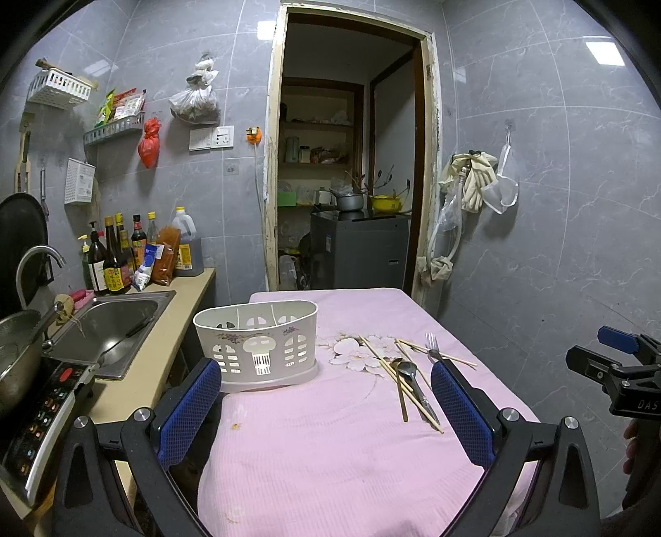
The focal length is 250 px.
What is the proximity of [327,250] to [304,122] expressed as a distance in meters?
1.29

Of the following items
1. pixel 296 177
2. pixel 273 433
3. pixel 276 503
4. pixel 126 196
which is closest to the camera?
pixel 276 503

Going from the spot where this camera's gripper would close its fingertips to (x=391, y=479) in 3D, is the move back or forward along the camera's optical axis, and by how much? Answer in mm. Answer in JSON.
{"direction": "forward", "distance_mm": 100}

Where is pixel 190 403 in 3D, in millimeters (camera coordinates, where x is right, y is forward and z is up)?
(-50, 77, -42)

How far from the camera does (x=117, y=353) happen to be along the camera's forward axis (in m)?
0.50

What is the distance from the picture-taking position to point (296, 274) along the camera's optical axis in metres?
2.03

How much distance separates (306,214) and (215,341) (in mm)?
2008

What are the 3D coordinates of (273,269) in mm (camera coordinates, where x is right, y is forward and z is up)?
(-213, 1004, 75)

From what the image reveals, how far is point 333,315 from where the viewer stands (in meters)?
0.62

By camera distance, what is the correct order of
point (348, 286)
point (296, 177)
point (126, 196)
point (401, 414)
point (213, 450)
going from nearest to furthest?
point (213, 450) → point (401, 414) → point (126, 196) → point (348, 286) → point (296, 177)

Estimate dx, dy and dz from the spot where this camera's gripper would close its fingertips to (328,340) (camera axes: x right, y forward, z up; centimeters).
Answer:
(0.5, 38.9, -7.5)

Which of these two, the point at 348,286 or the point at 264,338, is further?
the point at 348,286

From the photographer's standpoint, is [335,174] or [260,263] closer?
[260,263]

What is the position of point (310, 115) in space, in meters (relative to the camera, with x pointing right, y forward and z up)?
(-0.144, 1.905, 1.555)

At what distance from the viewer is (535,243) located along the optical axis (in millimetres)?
645

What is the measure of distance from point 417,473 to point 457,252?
1.06m

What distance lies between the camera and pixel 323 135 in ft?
6.62

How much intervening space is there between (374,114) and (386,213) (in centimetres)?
103.0

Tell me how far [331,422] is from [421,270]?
92.1 cm

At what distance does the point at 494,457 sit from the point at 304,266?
202.1 centimetres

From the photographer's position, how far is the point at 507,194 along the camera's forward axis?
0.68m

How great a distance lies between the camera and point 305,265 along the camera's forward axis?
2.03 m

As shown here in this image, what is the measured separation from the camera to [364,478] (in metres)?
0.23

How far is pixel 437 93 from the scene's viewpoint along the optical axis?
0.84m

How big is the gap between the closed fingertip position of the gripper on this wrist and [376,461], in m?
0.23

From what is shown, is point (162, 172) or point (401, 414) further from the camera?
point (162, 172)

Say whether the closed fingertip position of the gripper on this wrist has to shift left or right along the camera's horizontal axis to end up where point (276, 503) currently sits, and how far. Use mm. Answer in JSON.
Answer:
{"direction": "left", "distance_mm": 54}
